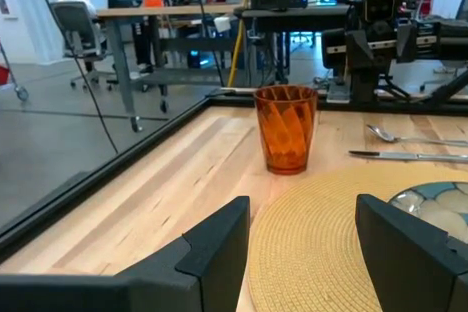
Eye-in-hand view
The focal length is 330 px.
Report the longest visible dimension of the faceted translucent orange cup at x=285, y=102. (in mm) about 137 mm
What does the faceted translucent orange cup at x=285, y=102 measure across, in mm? about 73 mm
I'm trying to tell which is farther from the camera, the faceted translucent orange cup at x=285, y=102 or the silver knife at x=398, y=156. the silver knife
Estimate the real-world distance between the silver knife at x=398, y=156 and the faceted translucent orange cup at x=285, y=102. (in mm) about 212 mm
